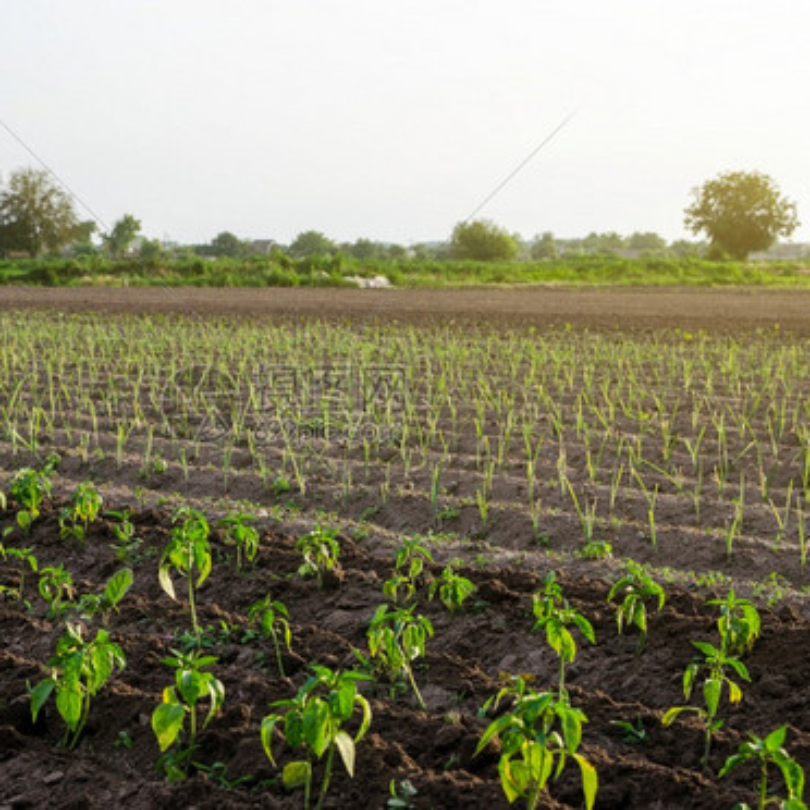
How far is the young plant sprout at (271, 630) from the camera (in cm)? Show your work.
Opposite edges: (249, 607), (286, 676)
Physical size ~ 28.8 cm
Size in pixels = sqrt((286 - 249)**2 + (676 - 607)**2) = 78 px
Focal length ~ 1100 px
Distance from the camera = focal length * physical size / size in pixels = 1100 * 28.8 / 78 = 406.2 cm
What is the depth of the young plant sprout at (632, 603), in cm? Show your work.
Opposite edges: (650, 572), (618, 634)
Physical size ~ 25.5 cm
Size in pixels = sqrt((650 - 618)**2 + (634 - 572)**2) = 70 px
Distance from the camera = focal length * physical size / size in pixels = 1100 * 25.5 / 70 = 400.7 cm
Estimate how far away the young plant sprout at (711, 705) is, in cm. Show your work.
Opposite edges: (745, 663), (703, 760)
Physical size ~ 32.1 cm
Size in pixels = sqrt((745 - 703)**2 + (760 - 663)**2) = 106 px
Distance from the camera = focal length * physical size / size in pixels = 1100 * 32.1 / 106 = 333.1 cm
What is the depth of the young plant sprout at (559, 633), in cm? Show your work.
Opposite edges: (551, 572), (563, 693)
Physical size ~ 38.5 cm
Size in pixels = sqrt((563 - 551)**2 + (693 - 572)**2) = 122 px
Distance from the camera = focal length * physical size / size in pixels = 1100 * 38.5 / 122 = 347.1 cm
